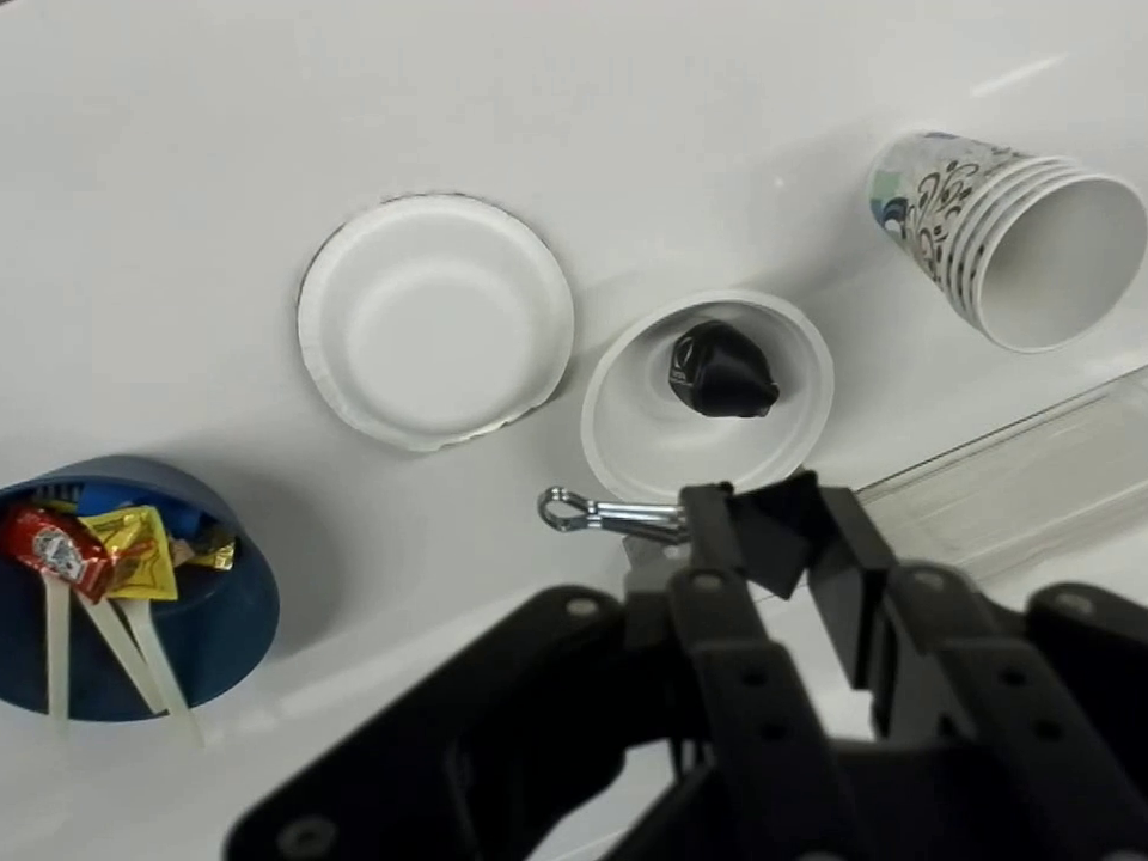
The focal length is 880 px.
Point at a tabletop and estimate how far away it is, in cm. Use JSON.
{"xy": [142, 240], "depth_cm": 44.1}
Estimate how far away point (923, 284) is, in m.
0.55
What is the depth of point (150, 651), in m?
0.51
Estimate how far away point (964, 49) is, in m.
0.48
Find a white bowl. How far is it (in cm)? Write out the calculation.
Location: (634, 441)
Edges: (582, 417), (833, 370)
Size in pixels = √((833 - 582)² + (417 - 370)²) = 255 px
Physical size ≈ 15.6 cm
Depth = focal length · physical size / size in pixels = 880 · 15.6 / 255 = 53.8 cm
